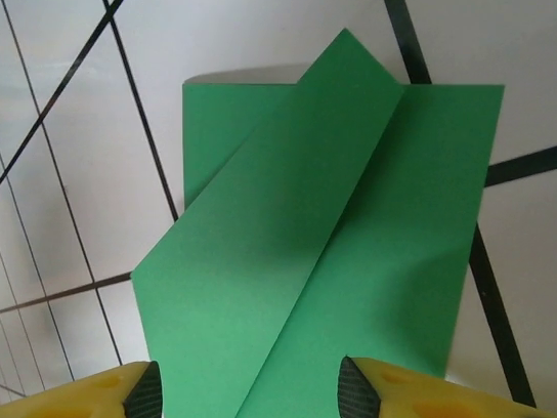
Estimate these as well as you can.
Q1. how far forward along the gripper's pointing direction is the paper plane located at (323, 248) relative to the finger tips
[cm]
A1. 2.2 centimetres

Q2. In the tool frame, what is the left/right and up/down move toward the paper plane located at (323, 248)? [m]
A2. 0.018 metres right; 0.023 metres up

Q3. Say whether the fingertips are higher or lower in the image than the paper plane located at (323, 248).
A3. lower

